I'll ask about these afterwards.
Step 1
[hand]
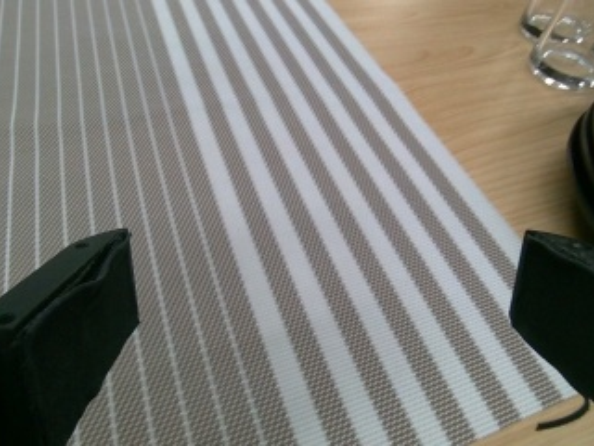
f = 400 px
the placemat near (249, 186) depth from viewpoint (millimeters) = 225
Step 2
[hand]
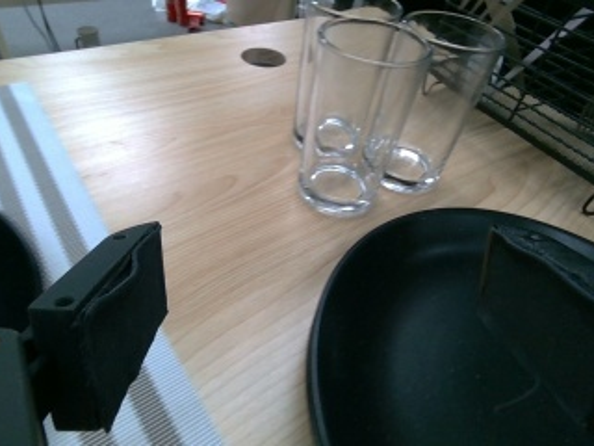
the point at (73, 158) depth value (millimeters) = 282
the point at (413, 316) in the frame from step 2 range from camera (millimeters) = 209
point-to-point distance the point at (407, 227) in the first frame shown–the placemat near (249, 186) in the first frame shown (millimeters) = 89
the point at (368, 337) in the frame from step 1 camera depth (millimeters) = 180
